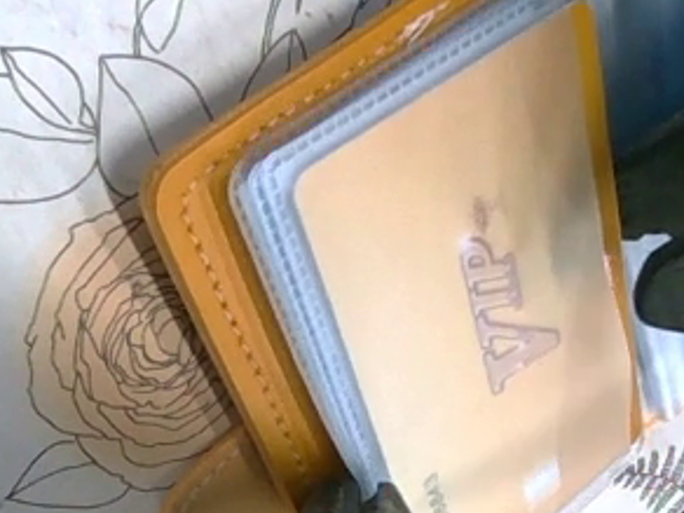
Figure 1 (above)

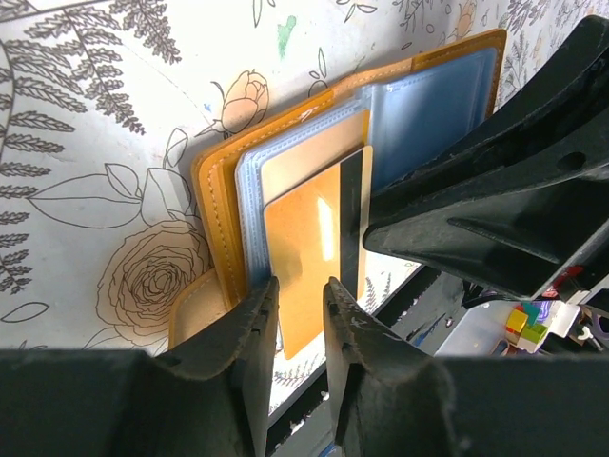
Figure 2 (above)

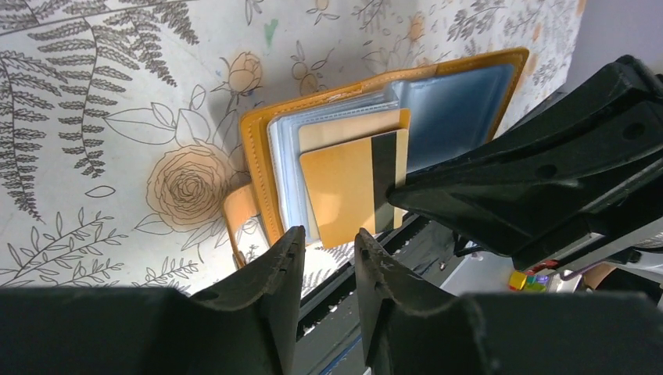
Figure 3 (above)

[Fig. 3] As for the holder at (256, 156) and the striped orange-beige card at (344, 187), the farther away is the striped orange-beige card.
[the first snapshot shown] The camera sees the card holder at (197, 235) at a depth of 11.9cm.
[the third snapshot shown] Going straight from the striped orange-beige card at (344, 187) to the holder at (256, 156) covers 5.0cm.
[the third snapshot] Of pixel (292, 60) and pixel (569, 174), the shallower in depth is pixel (569, 174).
